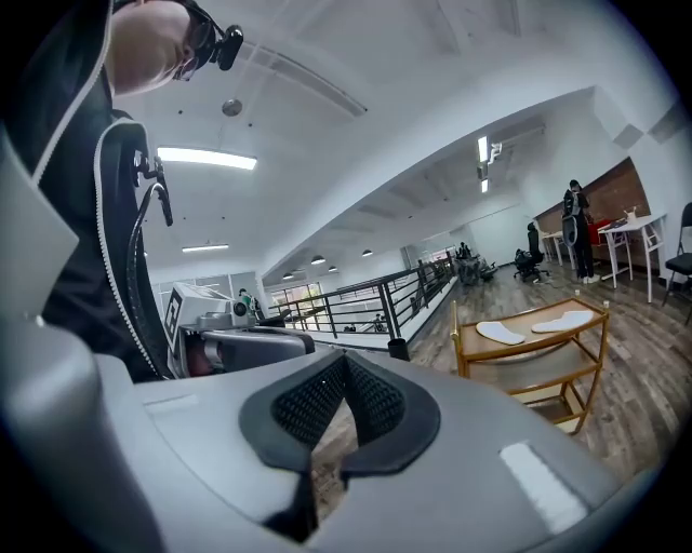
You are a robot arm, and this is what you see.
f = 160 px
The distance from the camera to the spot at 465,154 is 3.1 meters.
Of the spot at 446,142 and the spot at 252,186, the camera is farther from the spot at 252,186.
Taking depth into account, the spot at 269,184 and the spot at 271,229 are 1.7 meters apart.
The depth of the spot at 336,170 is 2.5 meters.
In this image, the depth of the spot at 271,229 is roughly 4.6 meters.
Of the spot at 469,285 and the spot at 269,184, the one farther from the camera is the spot at 469,285.
